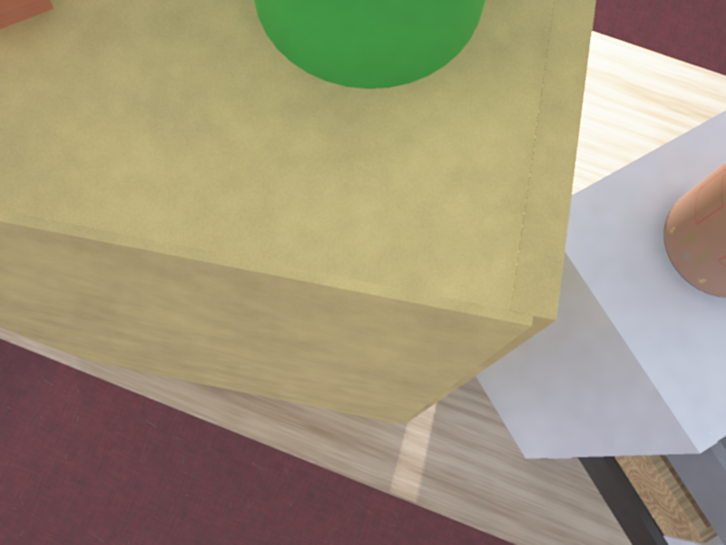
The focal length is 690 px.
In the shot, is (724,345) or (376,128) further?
(724,345)

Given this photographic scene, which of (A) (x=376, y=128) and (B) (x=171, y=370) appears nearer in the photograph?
(A) (x=376, y=128)

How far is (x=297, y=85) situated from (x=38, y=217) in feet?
0.337

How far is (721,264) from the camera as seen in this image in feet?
1.287

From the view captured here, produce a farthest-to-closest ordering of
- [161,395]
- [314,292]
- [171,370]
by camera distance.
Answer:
[161,395]
[171,370]
[314,292]

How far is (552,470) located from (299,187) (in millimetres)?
662

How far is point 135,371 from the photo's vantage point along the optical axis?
0.823 metres

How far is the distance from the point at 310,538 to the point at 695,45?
67.76 inches

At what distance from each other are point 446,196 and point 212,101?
0.302 ft

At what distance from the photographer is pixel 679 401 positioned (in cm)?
41.4

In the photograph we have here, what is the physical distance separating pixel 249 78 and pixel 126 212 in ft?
0.218

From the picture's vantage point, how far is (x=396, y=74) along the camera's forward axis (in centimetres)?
24.7

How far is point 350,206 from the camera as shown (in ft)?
0.796

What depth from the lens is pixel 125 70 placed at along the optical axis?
25.5cm

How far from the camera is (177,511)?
1.626 metres

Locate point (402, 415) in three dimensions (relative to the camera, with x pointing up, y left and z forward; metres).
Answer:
(-0.143, -0.040, 0.689)

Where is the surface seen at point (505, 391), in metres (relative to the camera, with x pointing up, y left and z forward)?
(-0.129, -0.153, 0.742)

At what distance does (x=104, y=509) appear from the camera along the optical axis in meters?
1.624

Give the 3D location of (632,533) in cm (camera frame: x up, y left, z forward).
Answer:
(-25.0, -25.8, 65.9)

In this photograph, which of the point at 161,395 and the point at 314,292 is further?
the point at 161,395

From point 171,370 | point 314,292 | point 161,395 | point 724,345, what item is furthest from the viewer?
point 161,395

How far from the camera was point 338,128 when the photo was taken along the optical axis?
25.0cm

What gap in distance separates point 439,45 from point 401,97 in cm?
2.4
